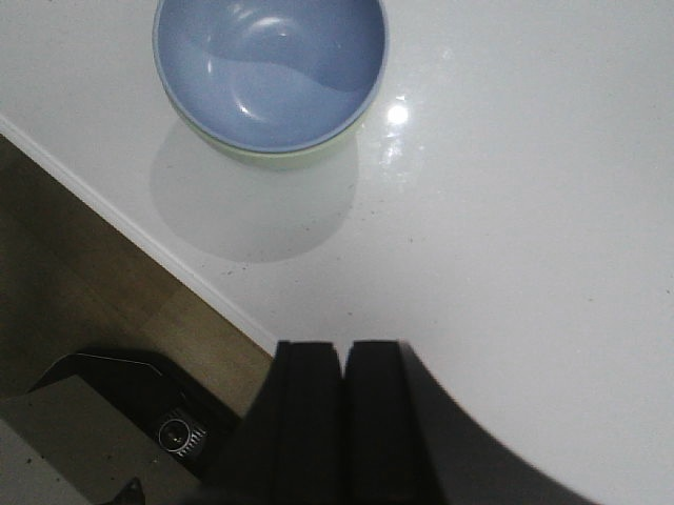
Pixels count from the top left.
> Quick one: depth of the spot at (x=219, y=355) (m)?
1.080
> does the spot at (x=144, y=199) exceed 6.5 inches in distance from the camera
Yes.
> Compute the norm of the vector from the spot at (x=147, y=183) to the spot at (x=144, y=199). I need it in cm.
1.1
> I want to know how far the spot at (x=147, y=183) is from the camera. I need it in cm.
35.0
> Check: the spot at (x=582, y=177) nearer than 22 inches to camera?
Yes.
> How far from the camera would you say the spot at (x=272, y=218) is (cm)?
34.6
